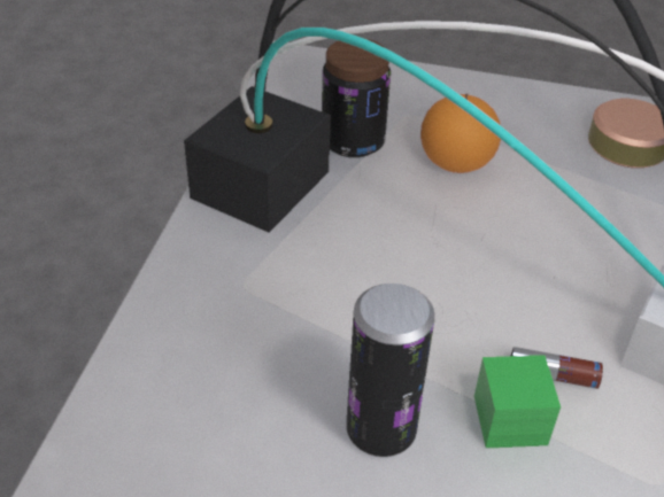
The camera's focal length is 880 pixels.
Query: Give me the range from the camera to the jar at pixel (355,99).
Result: 84.6cm.
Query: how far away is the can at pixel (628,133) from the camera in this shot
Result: 88.8cm.
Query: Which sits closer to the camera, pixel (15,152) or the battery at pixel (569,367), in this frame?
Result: The battery at pixel (569,367).
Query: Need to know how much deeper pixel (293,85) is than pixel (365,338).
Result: 43.6cm.
